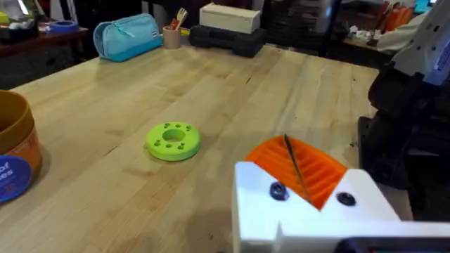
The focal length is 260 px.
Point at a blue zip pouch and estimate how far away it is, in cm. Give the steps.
Location: (128, 35)
Endpoints: (121, 19), (133, 56)
Size in pixels = √((133 - 121)² + (56 - 19)²) = 39 px
Real size ≈ 10.7 cm
Distance = focal length · real size / size in pixels = 260 · 10.7 / 39 = 71.3 cm
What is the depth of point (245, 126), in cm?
51.4
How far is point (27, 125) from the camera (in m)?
0.319
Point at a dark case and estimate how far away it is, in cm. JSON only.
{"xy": [246, 43], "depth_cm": 83.6}
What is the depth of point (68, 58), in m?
2.522
